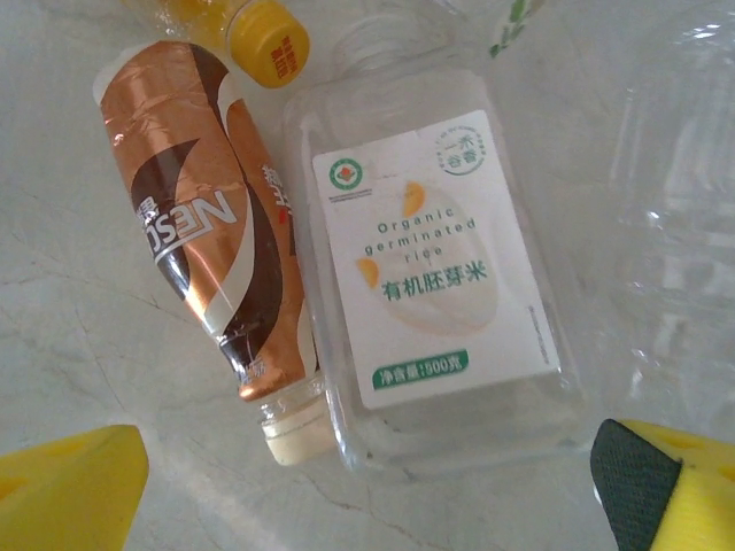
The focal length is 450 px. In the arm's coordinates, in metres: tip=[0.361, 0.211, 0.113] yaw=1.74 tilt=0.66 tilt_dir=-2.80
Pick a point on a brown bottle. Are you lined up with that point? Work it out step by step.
Brown bottle: pixel (207, 264)
Where the gripper would land, going straight down: (388, 420)
Error right in the picture ≈ -0.062 m
Error up in the picture ≈ 0.051 m
Picture right, in the arm's axes = (cos(yaw), sin(yaw)) = (cos(1.74), sin(1.74)) = (-0.168, 0.986)
Picture up, in the arm's axes = (-sin(yaw), cos(yaw)) = (-0.986, -0.168)
Move = error right × picture right + error up × picture up = -0.062 × (-0.168, 0.986) + 0.051 × (-0.986, -0.168) = (-0.040, -0.070) m
Goal = tip + move = (0.361, 0.211) + (-0.040, -0.070) = (0.321, 0.141) m
Length of the move = √((-0.040)² + (-0.070)²) = 0.081 m
Lined up (within 0.02 m)? 0.081 ≥ 0.02, so no
